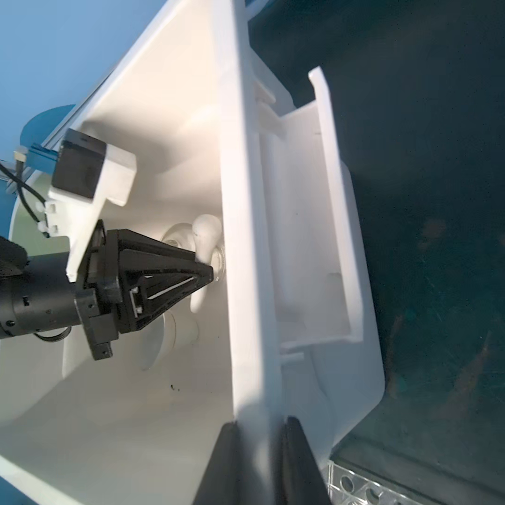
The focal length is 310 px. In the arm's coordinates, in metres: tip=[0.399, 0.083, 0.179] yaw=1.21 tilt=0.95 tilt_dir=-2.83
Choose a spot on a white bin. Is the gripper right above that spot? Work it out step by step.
White bin: at (268, 322)
Going straight down, the gripper lands at: (317, 410)
Gap right in the image ≈ 0.009 m, after correcting for the viewing angle (in raw pixels, the point is left of the landing spot)
Gap up in the image ≈ 0.031 m
Image right, in the arm's axes = (cos(yaw), sin(yaw)) = (cos(1.21), sin(1.21)) = (0.353, 0.936)
Image up, in the arm's axes = (-sin(yaw), cos(yaw)) = (-0.936, 0.353)
Move = gap right × image right + gap up × image up = 0.009 × (0.353, 0.936) + 0.031 × (-0.936, 0.353) = (-0.026, 0.019) m
Target = tip + move = (0.399, 0.083) + (-0.026, 0.019) = (0.373, 0.102) m
Distance to move = √((-0.026)² + 0.019²) = 0.032 m
Lined up (within 0.02 m)? 0.032 ≥ 0.02, so no
